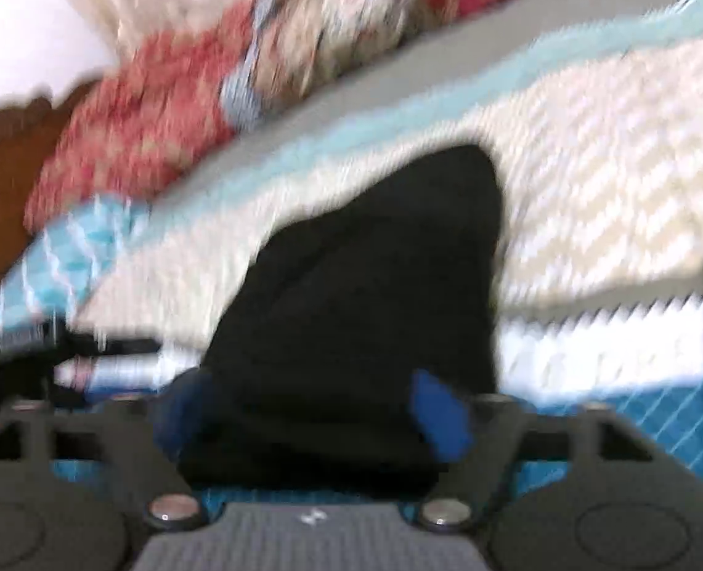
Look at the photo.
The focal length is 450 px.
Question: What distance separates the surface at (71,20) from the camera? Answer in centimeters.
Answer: 124.9 cm.

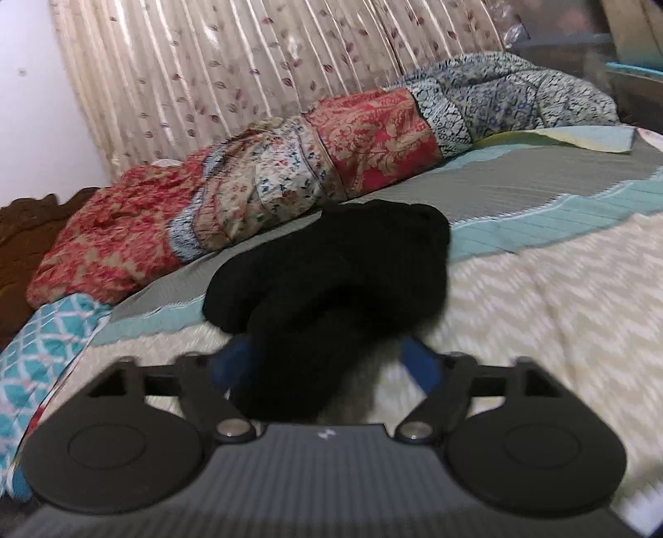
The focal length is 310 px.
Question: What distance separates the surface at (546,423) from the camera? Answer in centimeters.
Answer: 4.8 cm.

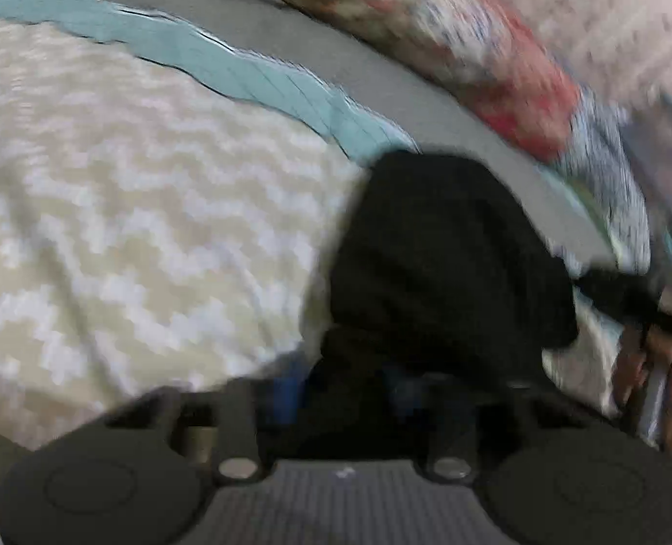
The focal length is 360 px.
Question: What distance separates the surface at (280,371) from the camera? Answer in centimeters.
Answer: 14.2 cm.

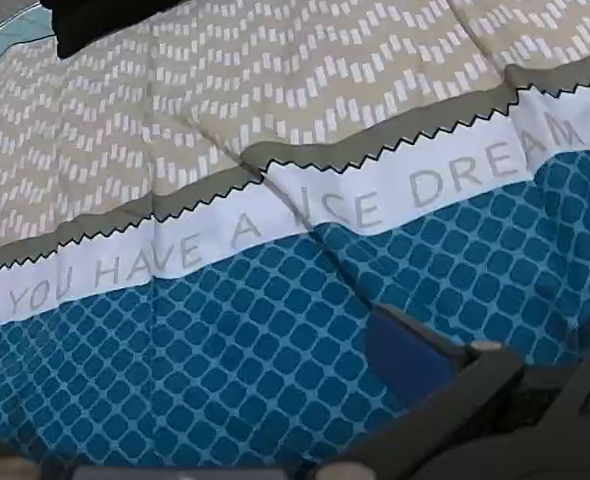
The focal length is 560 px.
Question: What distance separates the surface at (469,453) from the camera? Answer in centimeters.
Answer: 6.4 cm.

